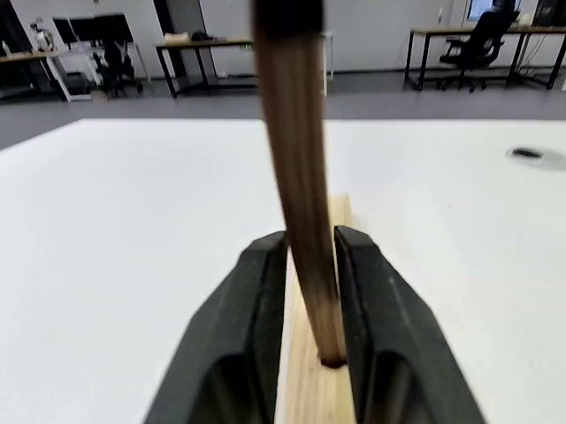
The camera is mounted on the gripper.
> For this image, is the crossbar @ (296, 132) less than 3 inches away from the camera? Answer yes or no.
yes
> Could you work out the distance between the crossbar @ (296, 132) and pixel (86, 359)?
7.1 inches
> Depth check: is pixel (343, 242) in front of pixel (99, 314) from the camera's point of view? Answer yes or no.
yes
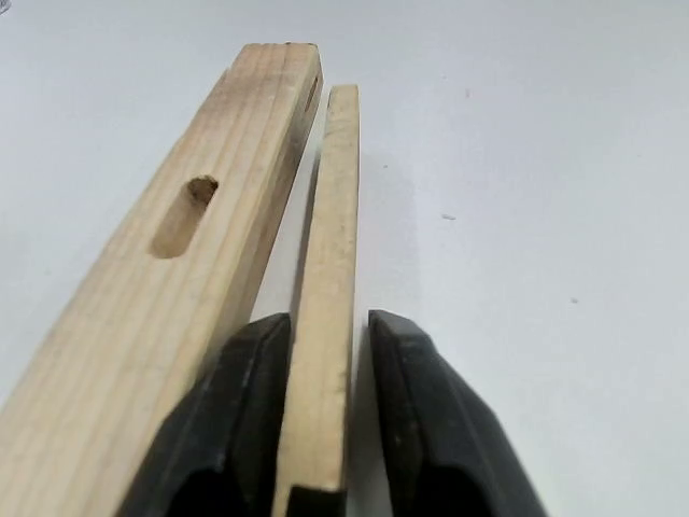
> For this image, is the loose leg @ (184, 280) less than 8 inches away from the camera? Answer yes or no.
yes
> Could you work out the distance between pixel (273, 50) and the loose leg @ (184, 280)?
4.8 inches
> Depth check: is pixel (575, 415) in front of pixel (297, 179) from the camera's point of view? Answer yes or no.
yes
